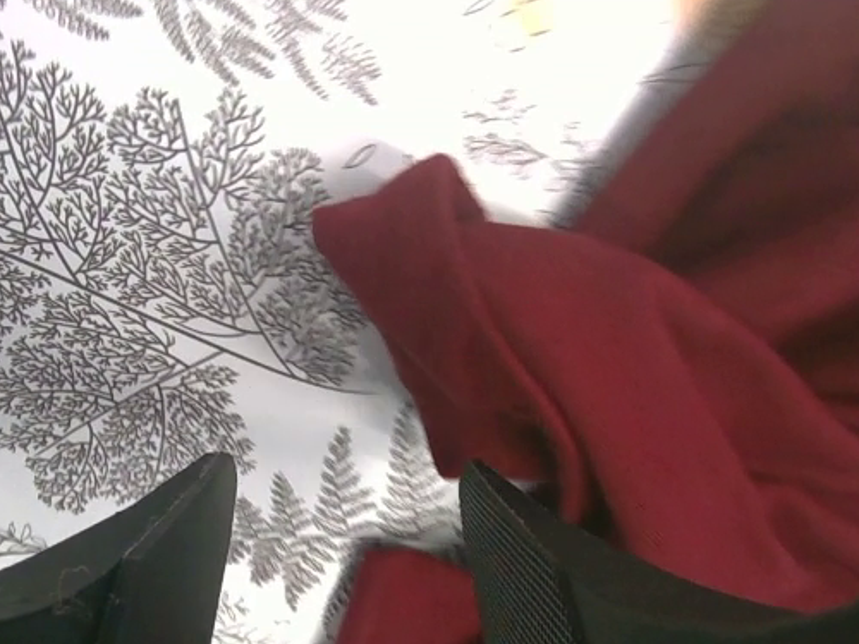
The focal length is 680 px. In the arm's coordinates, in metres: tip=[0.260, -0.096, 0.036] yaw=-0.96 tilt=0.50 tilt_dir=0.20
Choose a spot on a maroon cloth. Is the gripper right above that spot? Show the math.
Maroon cloth: at (688, 359)
Spot straight below the gripper: (321, 423)
Gap right in the image ≈ 0.088 m
Gap up in the image ≈ 0.018 m
Image right, in the arm's axes = (cos(yaw), sin(yaw)) = (cos(-0.96), sin(-0.96)) = (0.574, -0.819)
Image up, in the arm's axes = (-sin(yaw), cos(yaw)) = (0.819, 0.574)
Move = gap right · image right + gap up · image up = 0.088 · (0.574, -0.819) + 0.018 · (0.819, 0.574) = (0.065, -0.062) m
New position = tip + move = (0.260, -0.096) + (0.065, -0.062) = (0.325, -0.158) m
Length of the move = √(0.065² + (-0.062)²) = 0.090 m
Lined up (within 0.02 m)? 0.090 ≥ 0.02, so no
